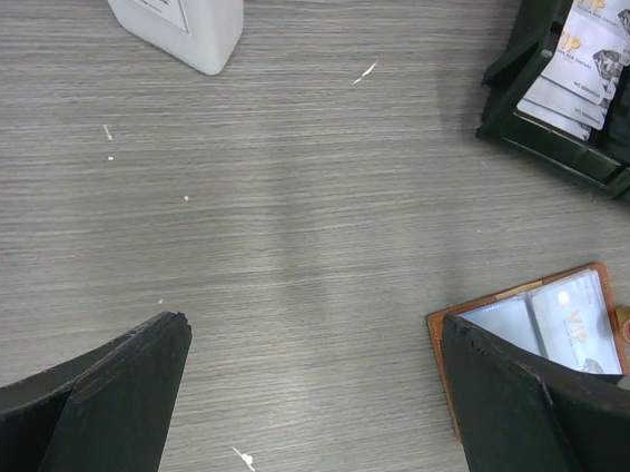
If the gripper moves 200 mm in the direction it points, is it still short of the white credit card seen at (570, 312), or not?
Nope

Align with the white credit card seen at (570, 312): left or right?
Right

